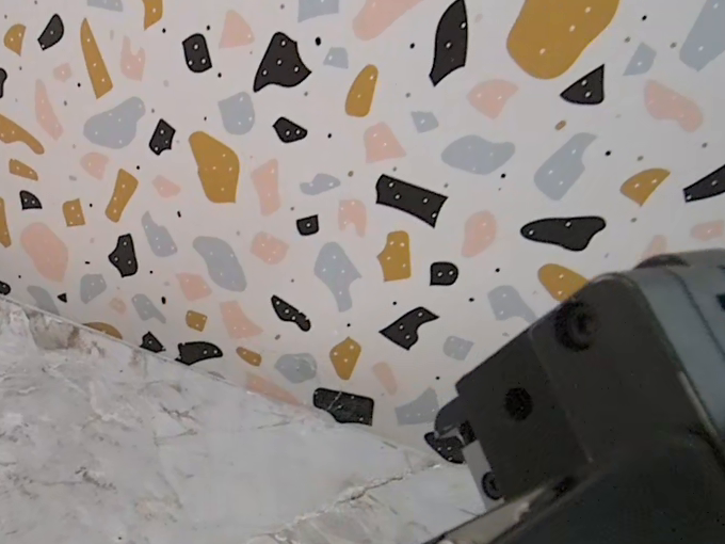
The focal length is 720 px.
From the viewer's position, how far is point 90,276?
70.8 cm

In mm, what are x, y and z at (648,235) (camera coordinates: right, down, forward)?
(186, -15, 628)

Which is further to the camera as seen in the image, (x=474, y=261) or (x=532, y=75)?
(x=474, y=261)

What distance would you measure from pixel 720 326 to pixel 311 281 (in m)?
0.552

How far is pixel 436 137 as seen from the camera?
61.8 centimetres

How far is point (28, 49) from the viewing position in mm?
625

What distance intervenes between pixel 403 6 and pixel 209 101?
0.155 m

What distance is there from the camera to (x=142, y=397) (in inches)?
23.54

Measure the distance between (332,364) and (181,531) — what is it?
0.254 metres

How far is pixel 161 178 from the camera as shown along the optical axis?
65.8 cm

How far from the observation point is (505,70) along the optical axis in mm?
596

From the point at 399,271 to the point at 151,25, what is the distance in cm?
27.9

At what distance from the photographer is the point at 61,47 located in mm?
624

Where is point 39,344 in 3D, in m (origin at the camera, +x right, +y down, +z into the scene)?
(-0.287, 0.054, 0.614)

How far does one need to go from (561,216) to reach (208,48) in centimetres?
29.0

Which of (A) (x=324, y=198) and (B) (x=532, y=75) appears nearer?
(B) (x=532, y=75)

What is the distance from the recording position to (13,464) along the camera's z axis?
48.8cm

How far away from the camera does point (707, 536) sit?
0.113m

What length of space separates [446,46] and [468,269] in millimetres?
160

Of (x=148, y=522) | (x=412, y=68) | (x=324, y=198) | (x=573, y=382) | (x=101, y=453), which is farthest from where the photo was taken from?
(x=324, y=198)

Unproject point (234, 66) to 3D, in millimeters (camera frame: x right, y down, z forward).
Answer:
(-105, -152, 615)

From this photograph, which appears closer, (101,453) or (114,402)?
(101,453)

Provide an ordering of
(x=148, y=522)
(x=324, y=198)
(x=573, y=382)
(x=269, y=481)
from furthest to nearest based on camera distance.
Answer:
(x=324, y=198)
(x=269, y=481)
(x=148, y=522)
(x=573, y=382)
